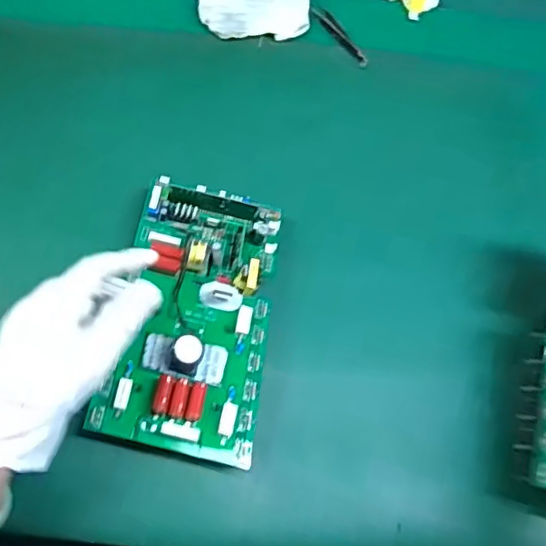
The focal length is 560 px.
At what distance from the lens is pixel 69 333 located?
13.46 inches

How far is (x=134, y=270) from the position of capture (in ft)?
1.249

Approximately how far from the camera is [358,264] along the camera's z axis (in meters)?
0.584

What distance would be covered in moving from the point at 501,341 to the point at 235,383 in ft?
0.827

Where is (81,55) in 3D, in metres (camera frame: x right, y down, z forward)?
(-0.212, -0.240, 0.562)

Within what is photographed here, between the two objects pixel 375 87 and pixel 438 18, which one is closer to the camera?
pixel 375 87

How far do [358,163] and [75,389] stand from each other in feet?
1.262

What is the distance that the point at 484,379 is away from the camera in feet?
1.765

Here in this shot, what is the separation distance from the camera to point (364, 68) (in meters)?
0.637

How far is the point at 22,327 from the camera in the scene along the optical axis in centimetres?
33.9

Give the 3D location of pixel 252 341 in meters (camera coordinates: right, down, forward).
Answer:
(-0.022, 0.053, 0.465)

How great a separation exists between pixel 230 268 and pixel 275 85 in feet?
0.814

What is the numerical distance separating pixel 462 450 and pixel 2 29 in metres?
0.608

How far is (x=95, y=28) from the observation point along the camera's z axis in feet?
1.895

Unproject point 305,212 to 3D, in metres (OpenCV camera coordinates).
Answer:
(0.026, -0.067, 0.595)

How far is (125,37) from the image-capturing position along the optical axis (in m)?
0.583

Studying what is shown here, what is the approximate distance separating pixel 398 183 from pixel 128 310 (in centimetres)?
33.9

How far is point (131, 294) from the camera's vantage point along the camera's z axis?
0.364 metres

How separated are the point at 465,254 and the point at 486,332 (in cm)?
7.6
